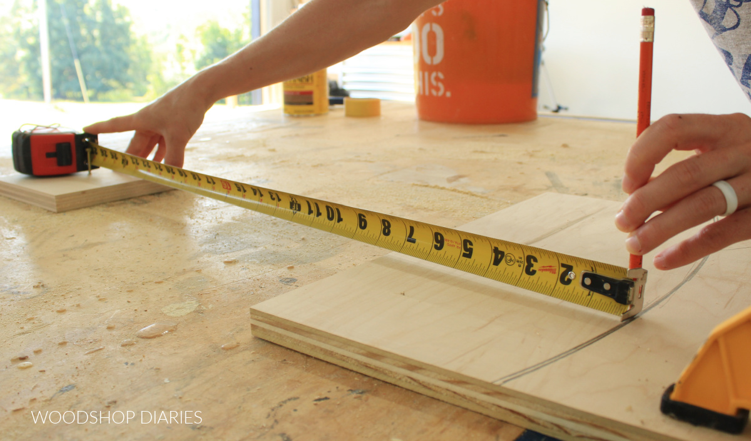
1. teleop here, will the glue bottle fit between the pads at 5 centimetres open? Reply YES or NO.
NO
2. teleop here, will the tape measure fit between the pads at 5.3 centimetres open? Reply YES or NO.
YES
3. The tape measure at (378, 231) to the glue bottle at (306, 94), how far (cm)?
105.5 centimetres
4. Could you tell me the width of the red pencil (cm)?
0.7 centimetres
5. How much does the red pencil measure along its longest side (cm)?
16.6 centimetres
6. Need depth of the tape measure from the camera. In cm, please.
58.8 centimetres
